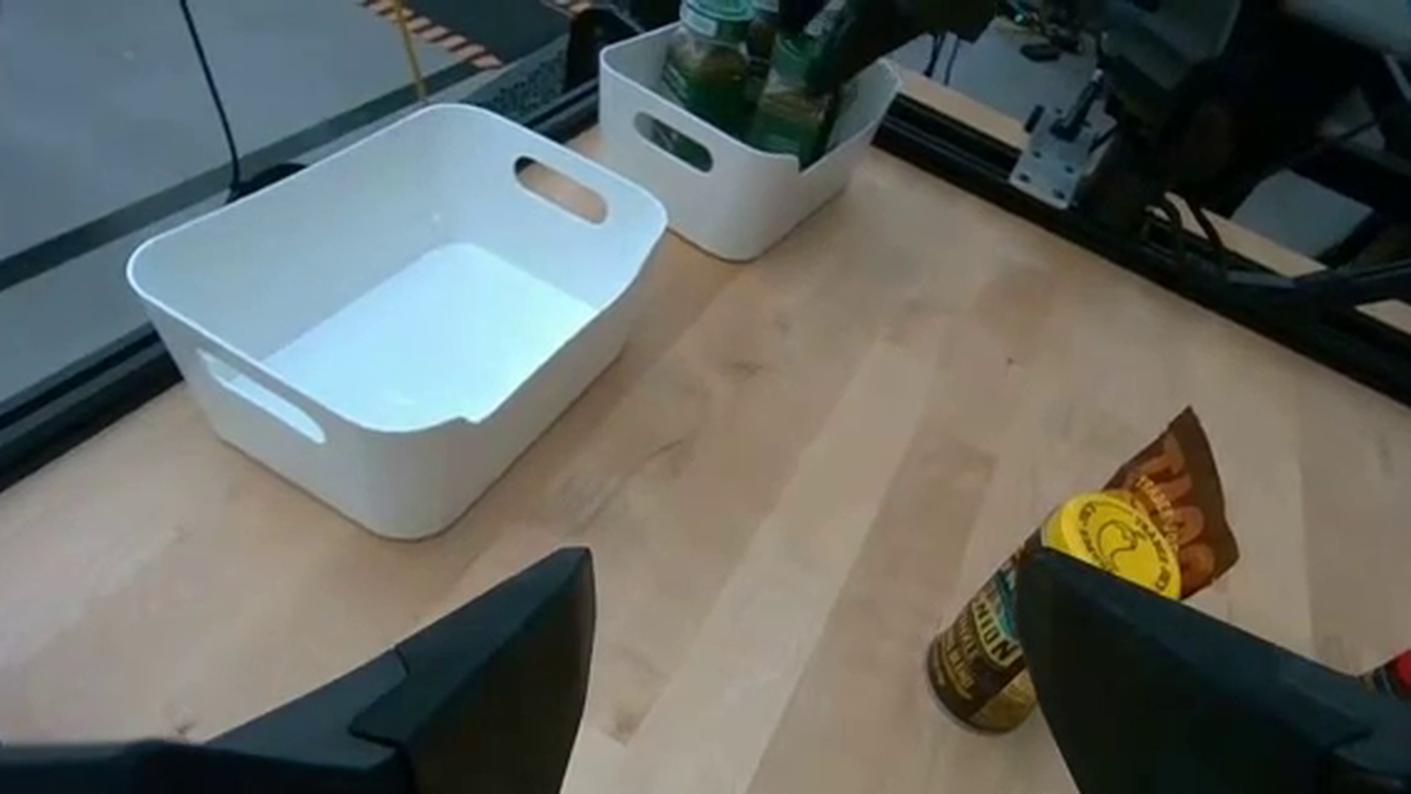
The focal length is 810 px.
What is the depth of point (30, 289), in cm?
138.8
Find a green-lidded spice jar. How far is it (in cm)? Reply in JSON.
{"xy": [794, 115], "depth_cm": 49.4}
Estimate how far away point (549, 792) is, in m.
0.09
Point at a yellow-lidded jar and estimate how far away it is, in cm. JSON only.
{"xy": [1097, 529], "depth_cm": 28.0}
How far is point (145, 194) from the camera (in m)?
1.61
